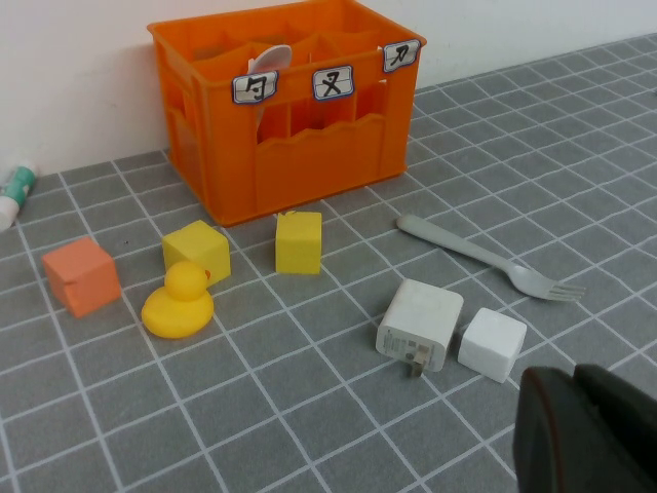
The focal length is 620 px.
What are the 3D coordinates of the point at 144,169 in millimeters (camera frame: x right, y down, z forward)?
(-179, -84, 618)

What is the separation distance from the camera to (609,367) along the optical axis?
419 millimetres

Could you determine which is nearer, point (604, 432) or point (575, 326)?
point (604, 432)

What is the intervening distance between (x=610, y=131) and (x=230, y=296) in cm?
46.5

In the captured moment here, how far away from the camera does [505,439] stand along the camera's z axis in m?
0.374

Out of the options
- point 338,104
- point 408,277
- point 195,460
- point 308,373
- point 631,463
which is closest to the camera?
point 631,463

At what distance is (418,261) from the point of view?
507 millimetres

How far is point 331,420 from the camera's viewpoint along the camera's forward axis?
1.265ft

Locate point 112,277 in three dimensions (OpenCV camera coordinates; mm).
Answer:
(-157, 17, 462)

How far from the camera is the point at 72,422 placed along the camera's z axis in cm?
38.9

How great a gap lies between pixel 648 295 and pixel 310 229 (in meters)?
0.262

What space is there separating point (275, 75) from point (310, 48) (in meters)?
0.107

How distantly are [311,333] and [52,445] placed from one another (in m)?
0.178

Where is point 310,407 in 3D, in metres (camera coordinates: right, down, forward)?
(-0.009, 0.097, 0.394)

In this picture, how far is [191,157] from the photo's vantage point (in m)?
0.563

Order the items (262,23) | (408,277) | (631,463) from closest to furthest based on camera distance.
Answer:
1. (631,463)
2. (408,277)
3. (262,23)

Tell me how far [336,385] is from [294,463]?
0.203ft

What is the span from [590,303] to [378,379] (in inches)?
7.09

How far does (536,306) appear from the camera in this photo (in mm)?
465

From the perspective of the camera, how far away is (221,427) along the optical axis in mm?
384

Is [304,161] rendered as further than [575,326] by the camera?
Yes

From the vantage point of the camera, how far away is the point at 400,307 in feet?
1.376

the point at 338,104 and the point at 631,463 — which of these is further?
the point at 338,104
